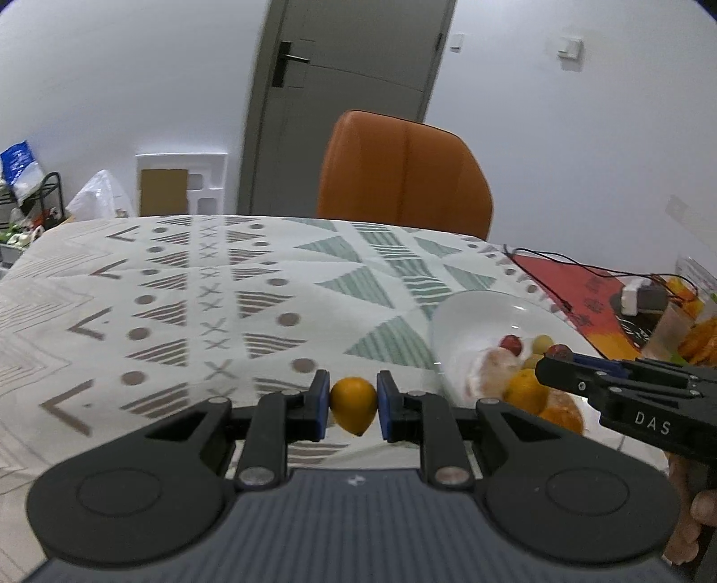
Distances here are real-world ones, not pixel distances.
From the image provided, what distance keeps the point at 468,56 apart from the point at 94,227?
5.250ft

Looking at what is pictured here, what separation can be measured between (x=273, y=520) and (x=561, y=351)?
0.672 feet

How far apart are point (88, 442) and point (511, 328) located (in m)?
0.376

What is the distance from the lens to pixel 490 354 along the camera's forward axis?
0.264 metres

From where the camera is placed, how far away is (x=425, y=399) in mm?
101

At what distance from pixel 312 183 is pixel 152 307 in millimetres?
1507

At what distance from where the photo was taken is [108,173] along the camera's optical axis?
1138 mm

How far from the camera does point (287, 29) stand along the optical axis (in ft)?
3.666

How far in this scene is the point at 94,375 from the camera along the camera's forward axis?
0.177m

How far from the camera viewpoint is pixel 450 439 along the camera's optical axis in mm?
74

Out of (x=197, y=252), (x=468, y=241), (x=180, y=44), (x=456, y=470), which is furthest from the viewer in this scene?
(x=180, y=44)

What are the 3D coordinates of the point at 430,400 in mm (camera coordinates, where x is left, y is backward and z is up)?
(-24, -99, -32)

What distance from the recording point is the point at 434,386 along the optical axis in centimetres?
25.3

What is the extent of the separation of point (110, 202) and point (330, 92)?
1.137m

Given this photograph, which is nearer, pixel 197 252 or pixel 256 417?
pixel 256 417

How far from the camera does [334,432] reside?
205 mm

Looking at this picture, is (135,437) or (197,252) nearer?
(135,437)

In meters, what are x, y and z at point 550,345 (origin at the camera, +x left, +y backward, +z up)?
(-0.198, -0.296, -0.046)

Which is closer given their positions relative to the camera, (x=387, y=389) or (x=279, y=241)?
(x=387, y=389)

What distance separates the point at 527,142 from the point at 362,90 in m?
0.855

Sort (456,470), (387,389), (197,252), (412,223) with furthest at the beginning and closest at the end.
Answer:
1. (412,223)
2. (197,252)
3. (387,389)
4. (456,470)

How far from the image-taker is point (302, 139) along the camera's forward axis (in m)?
1.480

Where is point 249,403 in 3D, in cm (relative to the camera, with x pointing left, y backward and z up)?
(7.0, -20.6, -6.9)
